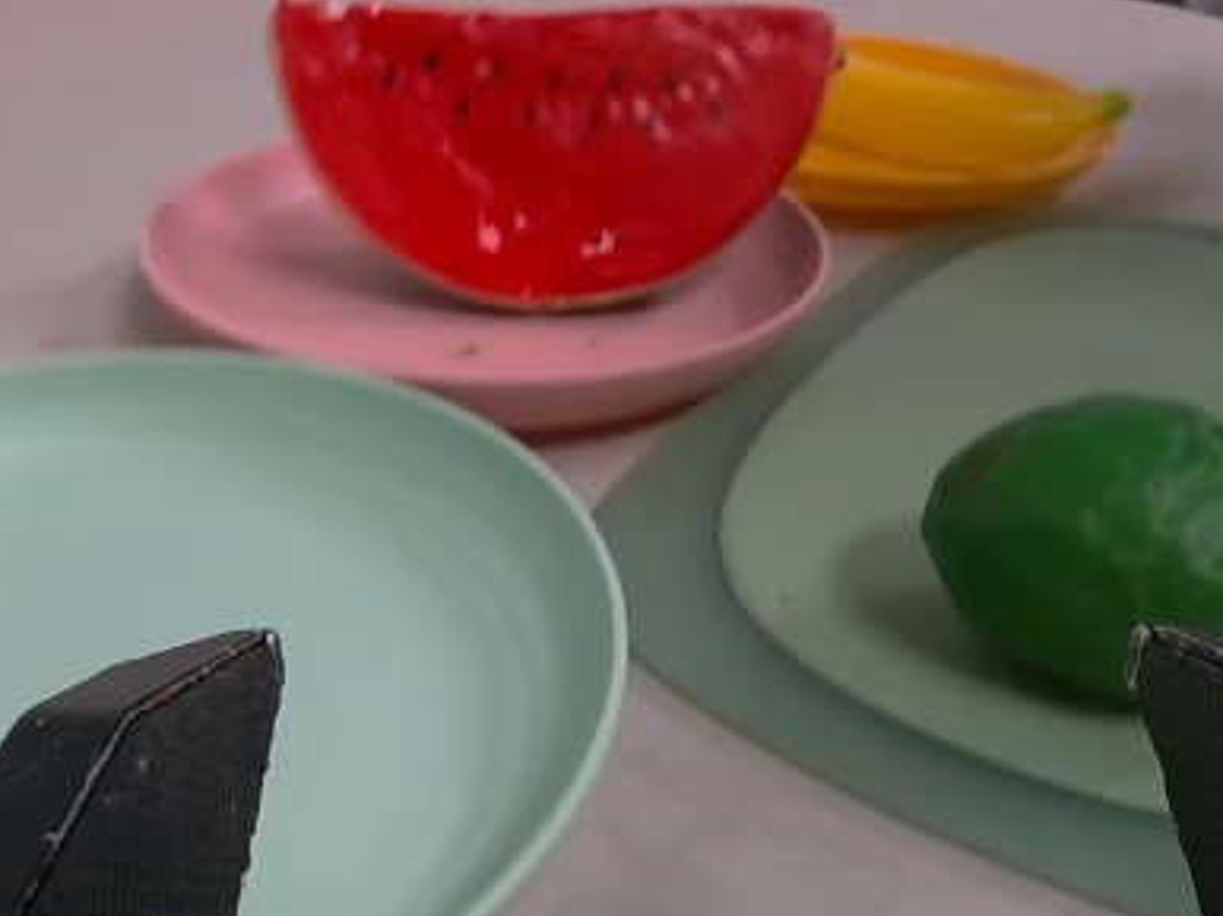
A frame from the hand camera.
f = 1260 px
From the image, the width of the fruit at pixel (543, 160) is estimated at 78 millimetres.
